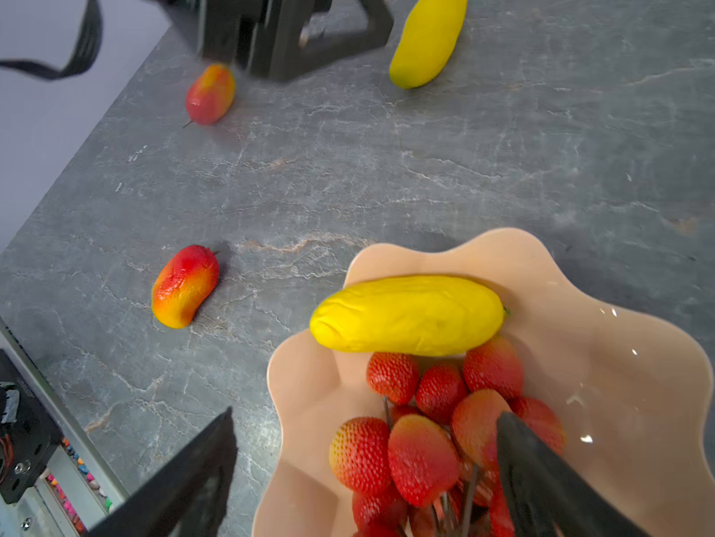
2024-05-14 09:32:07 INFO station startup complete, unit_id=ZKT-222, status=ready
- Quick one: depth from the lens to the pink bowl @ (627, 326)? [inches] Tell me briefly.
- 6.4 inches from the camera.
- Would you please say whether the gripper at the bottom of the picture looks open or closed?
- It looks open.
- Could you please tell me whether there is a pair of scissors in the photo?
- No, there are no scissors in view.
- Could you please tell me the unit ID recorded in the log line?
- The unit ID recorded is ZKT-222.
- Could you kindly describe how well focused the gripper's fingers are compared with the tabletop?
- The fingers look blurrier.
